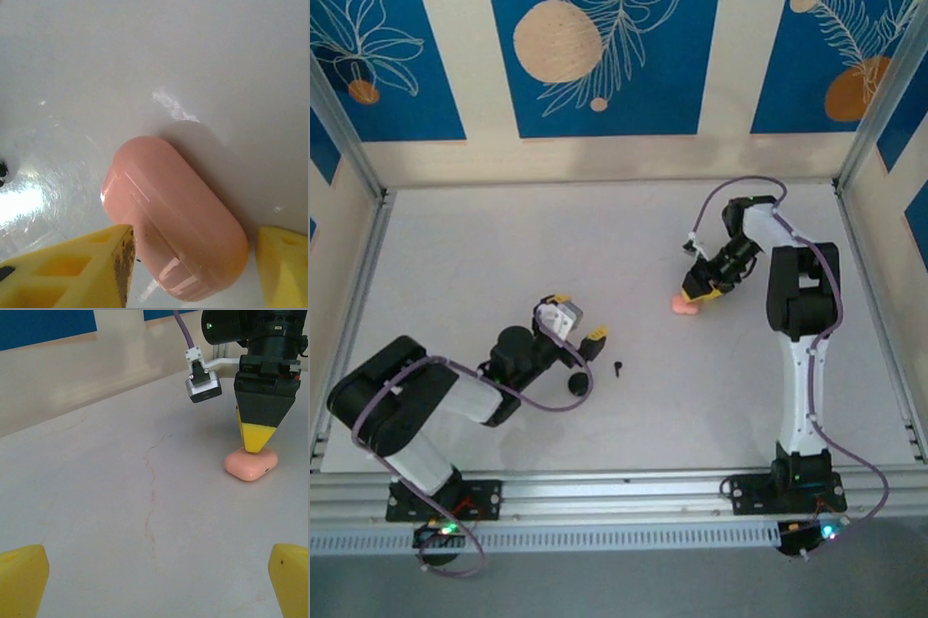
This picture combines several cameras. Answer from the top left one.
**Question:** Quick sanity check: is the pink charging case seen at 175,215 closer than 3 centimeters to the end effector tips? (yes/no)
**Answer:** Yes

